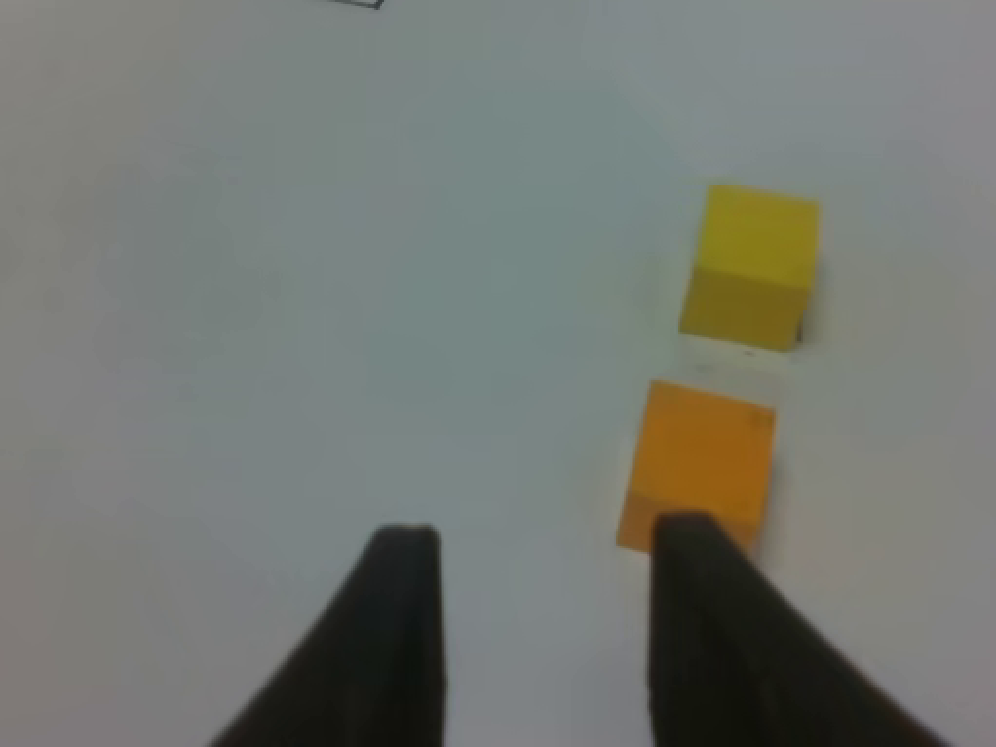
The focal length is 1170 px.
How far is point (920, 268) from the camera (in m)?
0.456
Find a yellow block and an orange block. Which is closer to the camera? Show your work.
Yellow block: at (753, 277), depth ≈ 40.2 cm
Orange block: at (706, 443), depth ≈ 36.3 cm
Depths: 36.3 < 40.2
Closer to the camera: orange block
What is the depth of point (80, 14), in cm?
55.1
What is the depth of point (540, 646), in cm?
35.8
